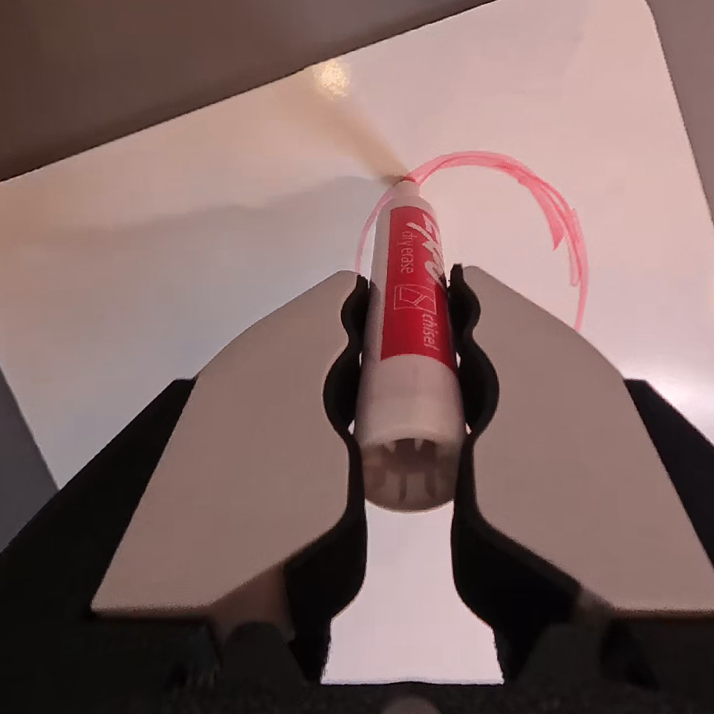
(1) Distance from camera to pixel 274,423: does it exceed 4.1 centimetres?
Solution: yes
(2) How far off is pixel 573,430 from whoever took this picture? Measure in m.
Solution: I'd estimate 0.084 metres.
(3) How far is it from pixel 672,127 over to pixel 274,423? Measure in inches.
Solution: It's about 6.6 inches.
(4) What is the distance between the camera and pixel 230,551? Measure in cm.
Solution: The camera is 7.2 centimetres from pixel 230,551.
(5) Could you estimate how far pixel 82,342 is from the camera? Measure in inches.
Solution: Around 7.9 inches.
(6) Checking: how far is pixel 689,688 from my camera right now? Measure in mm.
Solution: Roughly 56 millimetres.
